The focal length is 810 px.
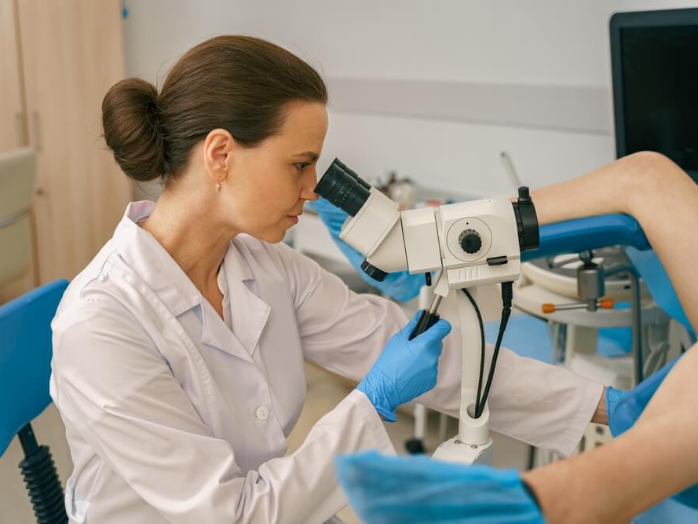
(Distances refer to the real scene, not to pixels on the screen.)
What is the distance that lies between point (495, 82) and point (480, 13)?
273 mm

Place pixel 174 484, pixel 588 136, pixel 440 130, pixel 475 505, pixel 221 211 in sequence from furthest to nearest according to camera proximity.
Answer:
1. pixel 440 130
2. pixel 588 136
3. pixel 221 211
4. pixel 174 484
5. pixel 475 505

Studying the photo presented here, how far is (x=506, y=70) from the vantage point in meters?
3.13

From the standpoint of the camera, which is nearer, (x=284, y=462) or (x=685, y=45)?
(x=284, y=462)

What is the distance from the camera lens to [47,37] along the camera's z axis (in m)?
4.10

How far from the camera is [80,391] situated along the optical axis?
3.66 ft

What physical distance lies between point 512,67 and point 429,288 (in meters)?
1.23

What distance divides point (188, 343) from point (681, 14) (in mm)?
1480

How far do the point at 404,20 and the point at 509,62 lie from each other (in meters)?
0.59

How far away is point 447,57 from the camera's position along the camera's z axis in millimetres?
3336

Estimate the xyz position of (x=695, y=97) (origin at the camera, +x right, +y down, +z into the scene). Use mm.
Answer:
(861, -408, 2008)

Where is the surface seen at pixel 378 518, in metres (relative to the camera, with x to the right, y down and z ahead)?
(0.02, 0.19, 0.60)

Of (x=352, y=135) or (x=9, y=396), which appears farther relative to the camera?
(x=352, y=135)

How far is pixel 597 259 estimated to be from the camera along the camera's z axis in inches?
83.7

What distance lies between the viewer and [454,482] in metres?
0.59

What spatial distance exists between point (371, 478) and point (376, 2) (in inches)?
129

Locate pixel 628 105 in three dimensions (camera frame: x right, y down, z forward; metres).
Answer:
(0.77, -0.43, 2.21)

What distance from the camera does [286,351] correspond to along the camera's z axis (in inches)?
56.8

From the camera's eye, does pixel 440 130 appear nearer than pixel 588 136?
No

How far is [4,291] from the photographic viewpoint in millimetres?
4414

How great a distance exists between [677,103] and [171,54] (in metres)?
3.29

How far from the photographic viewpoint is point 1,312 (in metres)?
1.35

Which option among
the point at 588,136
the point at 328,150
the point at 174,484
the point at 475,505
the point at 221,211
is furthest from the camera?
the point at 328,150
